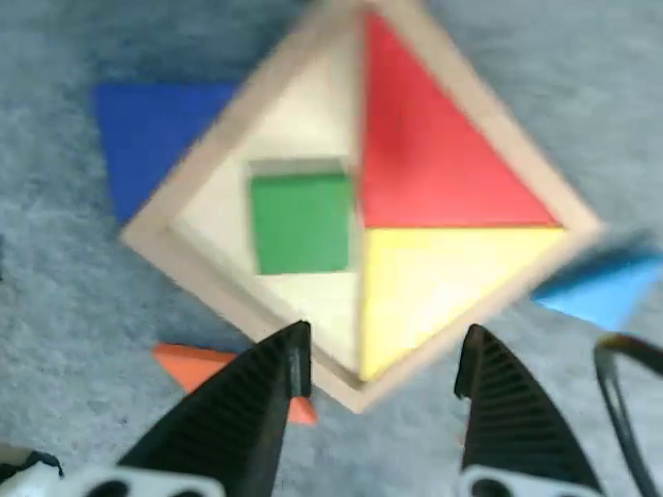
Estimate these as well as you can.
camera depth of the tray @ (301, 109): 15.3 cm
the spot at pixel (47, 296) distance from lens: 18.9 cm
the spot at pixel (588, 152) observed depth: 16.0 cm
